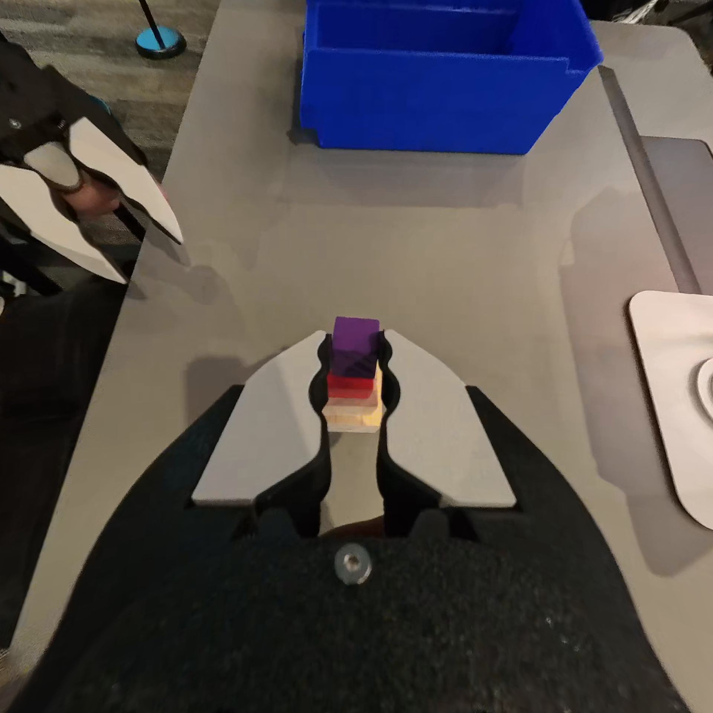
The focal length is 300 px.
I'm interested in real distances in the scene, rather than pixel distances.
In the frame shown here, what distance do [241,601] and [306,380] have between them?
58mm

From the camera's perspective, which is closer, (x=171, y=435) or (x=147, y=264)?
(x=171, y=435)

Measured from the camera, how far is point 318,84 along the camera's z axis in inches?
11.70

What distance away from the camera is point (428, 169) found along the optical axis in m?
0.368

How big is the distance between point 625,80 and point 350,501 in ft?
2.291

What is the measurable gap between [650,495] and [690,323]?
188mm

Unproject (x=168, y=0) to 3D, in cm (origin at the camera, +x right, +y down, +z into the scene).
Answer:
(-108.2, -204.1, 171.7)

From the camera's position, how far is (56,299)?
1.390 ft

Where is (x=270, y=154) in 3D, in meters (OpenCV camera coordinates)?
(-0.104, -0.245, 0.362)

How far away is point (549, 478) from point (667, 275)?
0.419m

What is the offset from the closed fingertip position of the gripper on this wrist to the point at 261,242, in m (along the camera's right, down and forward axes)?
(-0.101, -0.113, 0.177)

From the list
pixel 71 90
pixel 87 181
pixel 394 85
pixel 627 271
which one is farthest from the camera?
pixel 627 271

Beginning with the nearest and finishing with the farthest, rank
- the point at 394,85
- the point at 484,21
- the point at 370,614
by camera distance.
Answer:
the point at 370,614 < the point at 394,85 < the point at 484,21

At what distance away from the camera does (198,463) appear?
0.228ft

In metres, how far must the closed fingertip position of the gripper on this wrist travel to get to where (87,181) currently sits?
0.271

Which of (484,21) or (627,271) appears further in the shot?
(484,21)

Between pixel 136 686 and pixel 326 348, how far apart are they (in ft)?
0.312

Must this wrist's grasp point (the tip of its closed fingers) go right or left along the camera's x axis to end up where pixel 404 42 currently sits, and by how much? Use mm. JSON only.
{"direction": "right", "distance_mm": 68}

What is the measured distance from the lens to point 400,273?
317 millimetres

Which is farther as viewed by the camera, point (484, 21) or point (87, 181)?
point (484, 21)

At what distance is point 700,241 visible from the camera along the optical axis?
350mm

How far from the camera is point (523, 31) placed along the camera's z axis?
39.1 cm

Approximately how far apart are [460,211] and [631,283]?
0.664 feet

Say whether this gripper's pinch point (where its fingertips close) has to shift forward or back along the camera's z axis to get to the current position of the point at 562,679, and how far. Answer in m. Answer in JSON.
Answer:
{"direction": "back", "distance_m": 0.105}

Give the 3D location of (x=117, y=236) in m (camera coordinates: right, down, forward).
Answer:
(-0.937, -0.470, 1.174)

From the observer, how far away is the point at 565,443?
0.873ft

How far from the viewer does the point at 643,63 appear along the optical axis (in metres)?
0.463
